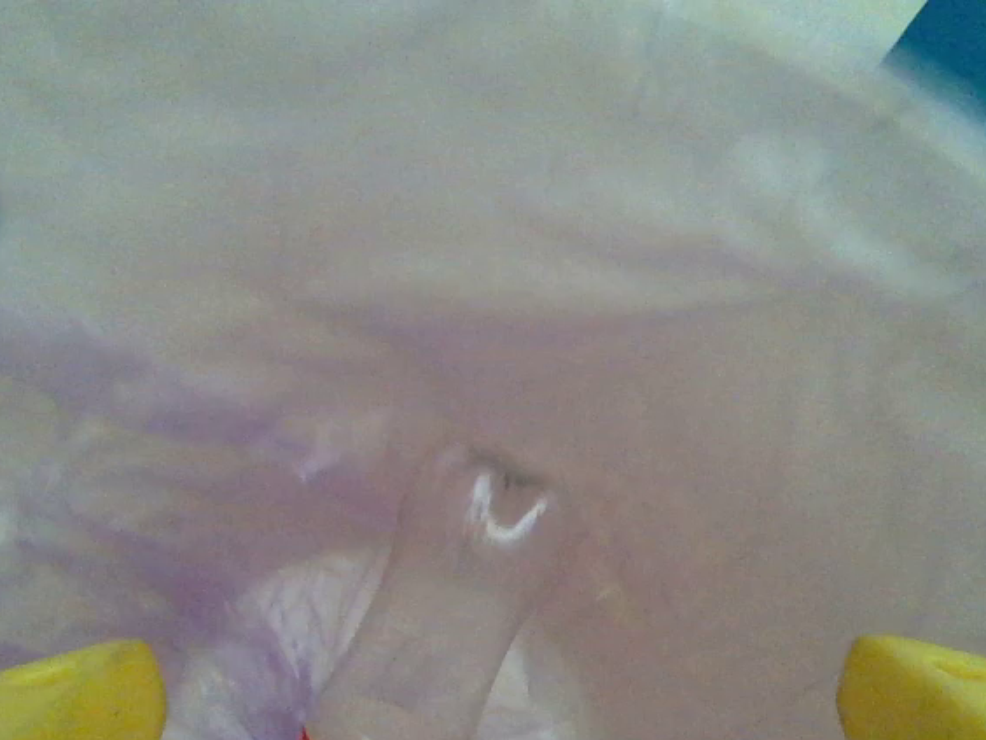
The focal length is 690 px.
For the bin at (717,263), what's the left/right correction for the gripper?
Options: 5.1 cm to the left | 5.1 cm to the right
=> 5.1 cm to the right
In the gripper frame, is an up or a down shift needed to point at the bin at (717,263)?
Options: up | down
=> up
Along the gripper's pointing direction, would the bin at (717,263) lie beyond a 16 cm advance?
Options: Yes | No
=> No
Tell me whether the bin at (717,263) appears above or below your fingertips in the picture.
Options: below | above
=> above
